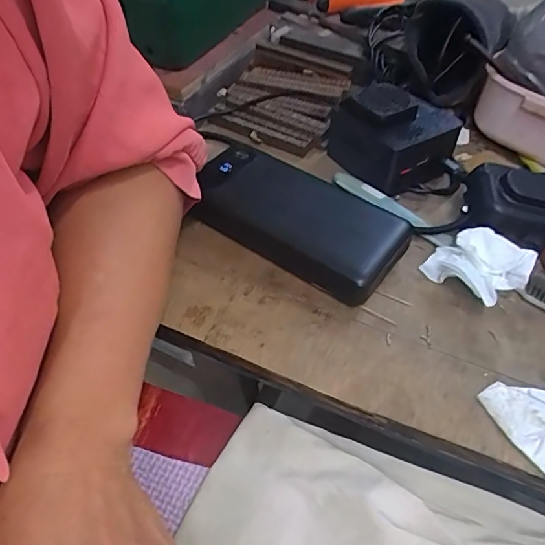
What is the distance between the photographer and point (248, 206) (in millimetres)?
324

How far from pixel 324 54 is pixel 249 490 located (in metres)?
0.42

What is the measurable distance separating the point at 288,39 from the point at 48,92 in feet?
1.15

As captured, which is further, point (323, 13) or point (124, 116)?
point (323, 13)

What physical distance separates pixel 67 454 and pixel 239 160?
23.4 centimetres

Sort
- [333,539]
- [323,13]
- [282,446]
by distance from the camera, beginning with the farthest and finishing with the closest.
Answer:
[323,13]
[282,446]
[333,539]

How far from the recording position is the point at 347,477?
25.9 centimetres

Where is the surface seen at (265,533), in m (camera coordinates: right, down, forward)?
(-0.003, 0.131, 0.244)

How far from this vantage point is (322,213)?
32.3 cm

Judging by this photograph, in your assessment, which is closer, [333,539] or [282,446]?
[333,539]

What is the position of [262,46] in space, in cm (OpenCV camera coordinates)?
(-1.0, -23.4, 50.1)

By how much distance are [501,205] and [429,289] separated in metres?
0.08

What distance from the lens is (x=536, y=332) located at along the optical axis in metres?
0.30

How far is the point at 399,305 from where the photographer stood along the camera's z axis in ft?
1.02

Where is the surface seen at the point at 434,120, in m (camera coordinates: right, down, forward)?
(0.125, -0.118, 0.374)

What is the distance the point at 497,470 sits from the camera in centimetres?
25.5

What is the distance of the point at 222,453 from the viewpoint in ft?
0.90

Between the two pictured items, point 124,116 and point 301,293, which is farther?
point 301,293

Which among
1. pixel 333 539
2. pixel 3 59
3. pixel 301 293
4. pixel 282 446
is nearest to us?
pixel 3 59

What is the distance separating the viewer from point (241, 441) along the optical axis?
278mm

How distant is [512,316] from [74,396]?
260 millimetres

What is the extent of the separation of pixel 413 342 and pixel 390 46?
13.90 inches

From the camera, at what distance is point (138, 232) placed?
0.27 meters
